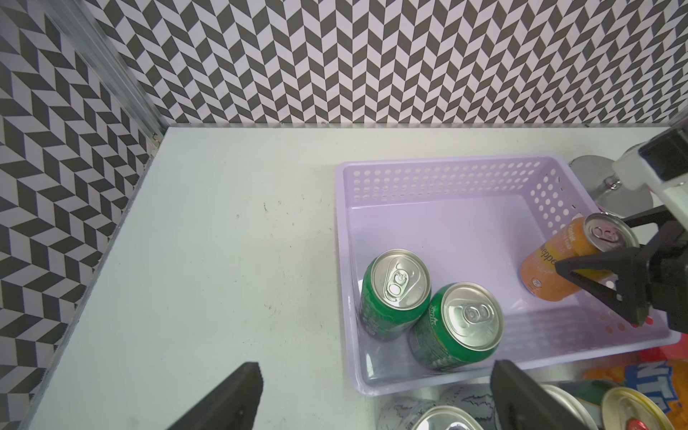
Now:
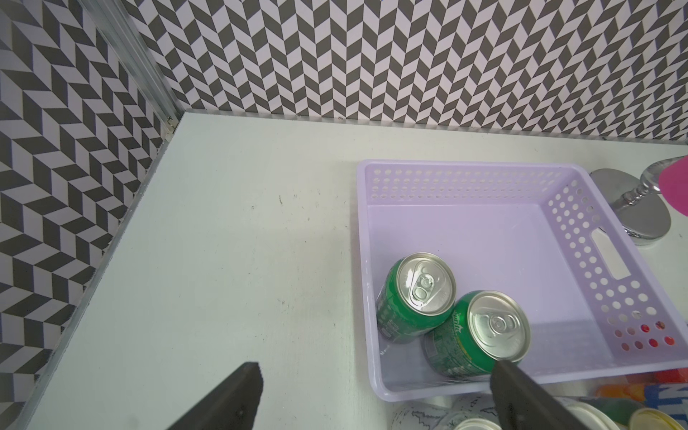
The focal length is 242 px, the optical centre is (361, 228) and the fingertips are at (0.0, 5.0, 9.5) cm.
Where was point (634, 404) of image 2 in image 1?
[609, 385]
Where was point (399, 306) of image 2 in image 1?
[375, 303]
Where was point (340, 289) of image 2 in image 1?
[326, 291]
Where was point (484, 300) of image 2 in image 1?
[458, 291]
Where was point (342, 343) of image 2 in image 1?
[329, 344]
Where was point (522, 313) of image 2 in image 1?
[495, 301]
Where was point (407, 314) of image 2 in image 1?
[384, 311]
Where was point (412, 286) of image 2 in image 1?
[387, 283]
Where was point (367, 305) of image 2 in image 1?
[348, 305]
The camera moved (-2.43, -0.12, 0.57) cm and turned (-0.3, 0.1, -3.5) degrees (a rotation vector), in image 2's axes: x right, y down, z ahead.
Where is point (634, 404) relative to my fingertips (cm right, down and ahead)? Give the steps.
In image 1: (609, 385)
Lens distortion: small
Without the rotation = (609, 385) rotated by (0.3, -0.1, 3.5) degrees = (597, 398)
Disparity in x = 597 − 634 = -37 px
Pixels from centre = 597 − 361 = 236 px
Depth = (focal length × move right − pixels from centre × move ahead) ÷ disparity = (242 × (-2.43) − 236 × 0.57) ÷ (-37) = (-588.06 − 134.52) ÷ (-37) = -722.58 ÷ (-37) = 19.5 cm
Right of the camera ≈ 22.3 cm
Down from the camera ≈ 13.5 cm
Offset = (right, down, depth) − fingertips = (22.3, 13.5, 19.5) − (0.0, 5.0, 9.5) = (22.3, 8.5, 10.0) cm
Would the fingertips close on that exact spot? no
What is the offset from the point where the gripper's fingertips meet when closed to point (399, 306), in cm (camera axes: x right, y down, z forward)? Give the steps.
In image 1: (375, 303)
Lens distortion: small
Without the rotation = (375, 303) rotated by (0.3, -0.1, 3.5) degrees = (370, 302)
Disparity in x = 370 − 399 = -29 px
Pixels from centre = 370 − 361 = 9 px
Depth = (focal length × move right − pixels from centre × move ahead) ÷ disparity = (242 × (-2.43) − 9 × 0.57) ÷ (-29) = (-588.06 − 5.13) ÷ (-29) = -593.19 ÷ (-29) = 20.5 cm
Right of the camera ≈ 3.1 cm
Down from the camera ≈ 6.2 cm
Offset = (right, down, depth) − fingertips = (3.1, 6.2, 20.5) − (0.0, 5.0, 9.5) = (3.1, 1.2, 11.0) cm
Would the fingertips close on that exact spot? no
